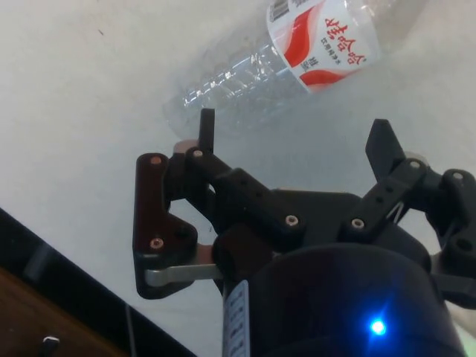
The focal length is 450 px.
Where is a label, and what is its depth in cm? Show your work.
Position in the image: (317, 39)
Edges: (279, 54), (351, 16)
Size in the image = √((351 - 279)² + (54 - 16)²) = 81 px
True size ≈ 4.8 cm
Depth = focal length · true size / size in the image = 450 · 4.8 / 81 = 26.7 cm
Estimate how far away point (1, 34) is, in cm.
37.5
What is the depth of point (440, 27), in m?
0.321
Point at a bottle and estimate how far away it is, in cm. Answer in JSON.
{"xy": [288, 52], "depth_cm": 28.5}
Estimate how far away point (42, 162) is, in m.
0.479
